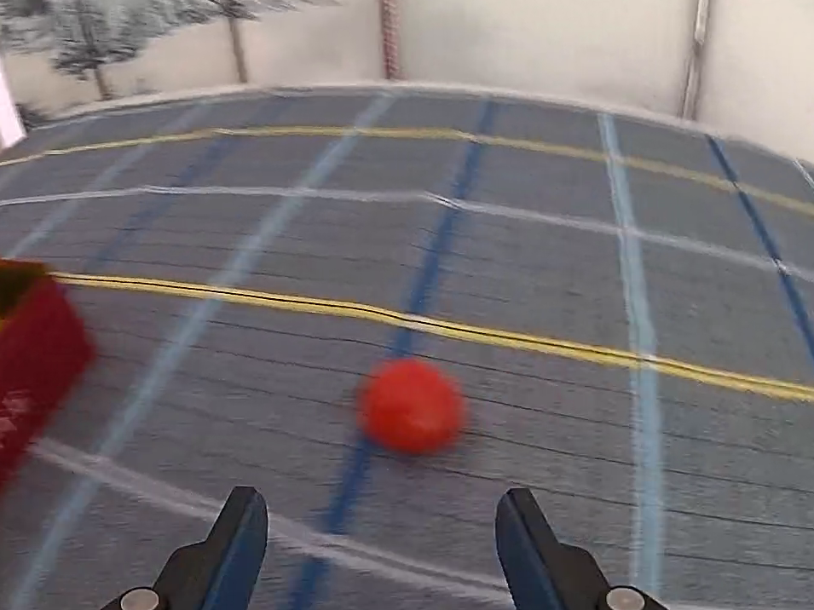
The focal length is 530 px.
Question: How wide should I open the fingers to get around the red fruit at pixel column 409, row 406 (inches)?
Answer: 1.4 inches

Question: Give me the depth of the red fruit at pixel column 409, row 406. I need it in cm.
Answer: 16.9 centimeters

